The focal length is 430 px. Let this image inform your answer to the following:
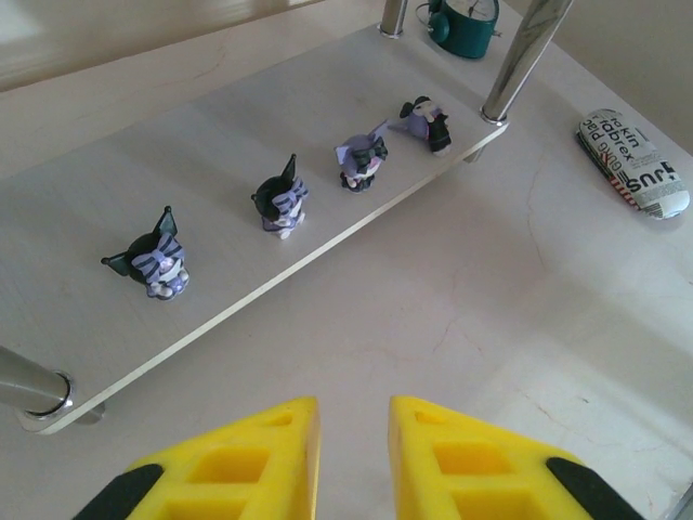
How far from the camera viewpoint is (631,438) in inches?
14.81

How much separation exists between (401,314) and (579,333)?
0.181m

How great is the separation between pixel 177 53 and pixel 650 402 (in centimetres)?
64.2

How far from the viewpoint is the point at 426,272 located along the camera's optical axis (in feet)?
1.401

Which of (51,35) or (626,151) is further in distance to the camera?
(626,151)

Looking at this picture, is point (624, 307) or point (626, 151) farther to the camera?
point (626, 151)

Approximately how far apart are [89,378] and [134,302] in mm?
58

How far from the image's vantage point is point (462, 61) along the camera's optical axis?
0.594m

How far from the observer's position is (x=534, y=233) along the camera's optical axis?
469 mm

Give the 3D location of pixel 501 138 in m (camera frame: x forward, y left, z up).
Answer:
(0.533, -0.195, 0.152)

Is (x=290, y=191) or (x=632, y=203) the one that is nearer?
(x=290, y=191)

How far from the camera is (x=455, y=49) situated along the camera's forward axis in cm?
58.8

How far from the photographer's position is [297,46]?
56.1 centimetres

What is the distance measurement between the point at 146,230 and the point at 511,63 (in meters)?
0.361

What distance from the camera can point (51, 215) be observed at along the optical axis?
0.330m

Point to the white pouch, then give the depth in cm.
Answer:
(633, 163), 49.7 cm

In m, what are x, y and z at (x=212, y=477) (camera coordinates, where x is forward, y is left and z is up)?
(0.069, 0.022, -0.035)

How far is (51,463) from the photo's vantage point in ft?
1.011
